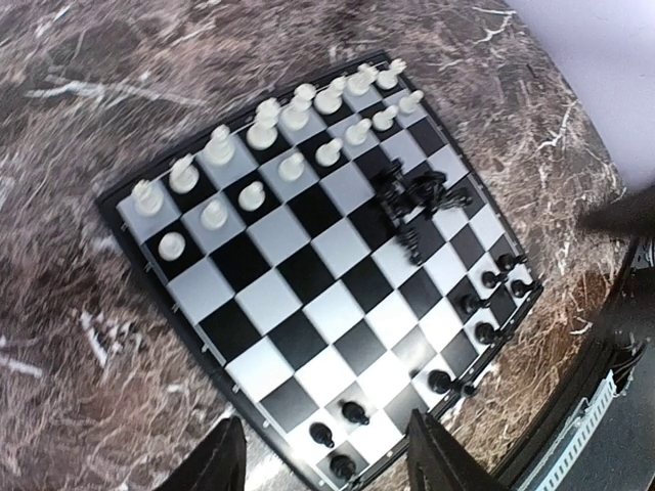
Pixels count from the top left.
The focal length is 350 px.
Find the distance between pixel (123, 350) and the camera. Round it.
It's roughly 0.21 m from the lens.
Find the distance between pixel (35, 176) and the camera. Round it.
It's roughly 0.21 m from the lens.
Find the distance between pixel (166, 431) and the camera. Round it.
It's roughly 0.21 m from the lens.
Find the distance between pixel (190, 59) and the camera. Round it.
It's roughly 0.26 m from the lens.
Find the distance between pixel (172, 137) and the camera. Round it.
It's roughly 0.24 m from the lens.
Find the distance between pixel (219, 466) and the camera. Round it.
It's roughly 0.07 m from the lens.
